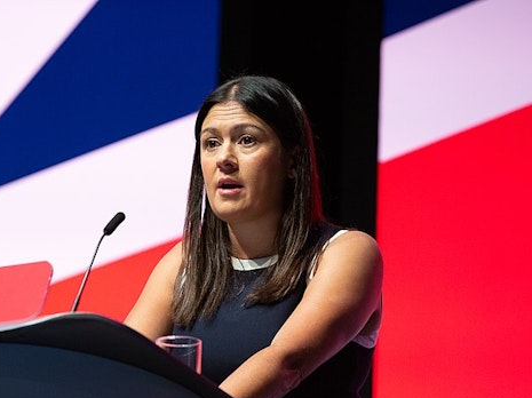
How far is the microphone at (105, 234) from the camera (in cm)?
582.3
